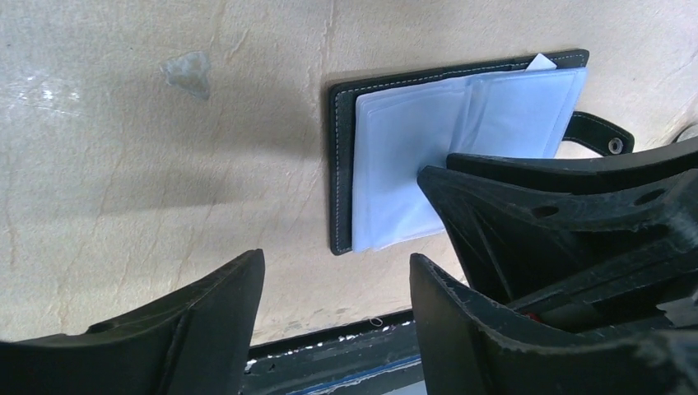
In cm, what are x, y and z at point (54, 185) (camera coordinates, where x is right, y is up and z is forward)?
(-11.2, 0.6, 13.1)

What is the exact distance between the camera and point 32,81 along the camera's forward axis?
111 millimetres

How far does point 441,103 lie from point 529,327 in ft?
0.41

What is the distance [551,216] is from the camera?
126 mm

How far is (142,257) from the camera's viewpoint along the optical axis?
0.537 feet

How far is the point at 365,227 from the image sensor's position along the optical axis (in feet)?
0.67

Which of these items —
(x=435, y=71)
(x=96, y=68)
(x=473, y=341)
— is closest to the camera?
(x=473, y=341)

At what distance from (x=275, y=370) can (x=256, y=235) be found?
0.13 m

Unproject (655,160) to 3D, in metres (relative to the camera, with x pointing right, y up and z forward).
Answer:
(0.107, 0.014, 0.124)

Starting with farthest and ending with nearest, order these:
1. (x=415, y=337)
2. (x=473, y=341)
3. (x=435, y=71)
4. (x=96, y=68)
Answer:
(x=415, y=337) > (x=435, y=71) > (x=96, y=68) > (x=473, y=341)

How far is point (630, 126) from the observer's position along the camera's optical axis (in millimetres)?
272

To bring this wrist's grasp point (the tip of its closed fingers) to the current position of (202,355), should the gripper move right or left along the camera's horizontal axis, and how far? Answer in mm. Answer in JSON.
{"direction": "left", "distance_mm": 29}

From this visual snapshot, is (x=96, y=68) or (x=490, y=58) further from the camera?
(x=490, y=58)

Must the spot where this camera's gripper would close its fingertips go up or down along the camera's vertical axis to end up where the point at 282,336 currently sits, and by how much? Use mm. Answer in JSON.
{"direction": "down", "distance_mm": 71}

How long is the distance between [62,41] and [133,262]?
0.10m

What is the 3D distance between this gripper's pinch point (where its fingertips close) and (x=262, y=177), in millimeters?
52

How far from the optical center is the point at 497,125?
0.20 m

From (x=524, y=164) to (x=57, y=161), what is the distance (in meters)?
0.19

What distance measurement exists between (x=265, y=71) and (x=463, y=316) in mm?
113

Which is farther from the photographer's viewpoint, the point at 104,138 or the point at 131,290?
the point at 131,290

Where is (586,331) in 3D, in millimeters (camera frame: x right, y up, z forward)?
(83, -47, 125)

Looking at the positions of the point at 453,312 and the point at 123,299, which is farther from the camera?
the point at 123,299

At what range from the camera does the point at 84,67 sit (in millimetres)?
114

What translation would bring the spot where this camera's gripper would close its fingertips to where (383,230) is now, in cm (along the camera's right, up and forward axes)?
(2.5, 0.7, 6.2)

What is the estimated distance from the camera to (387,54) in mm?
155

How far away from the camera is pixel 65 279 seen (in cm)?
15.4

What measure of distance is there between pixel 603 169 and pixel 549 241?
0.118 ft
